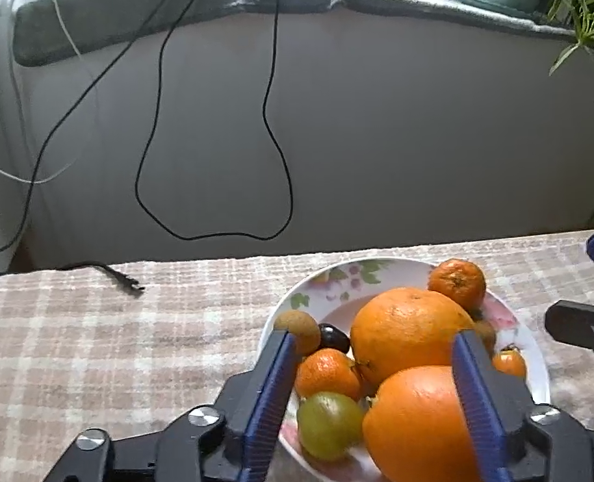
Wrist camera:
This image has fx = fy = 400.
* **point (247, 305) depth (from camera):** 29.3 cm
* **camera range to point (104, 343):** 25.7 cm
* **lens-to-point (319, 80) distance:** 50.2 cm
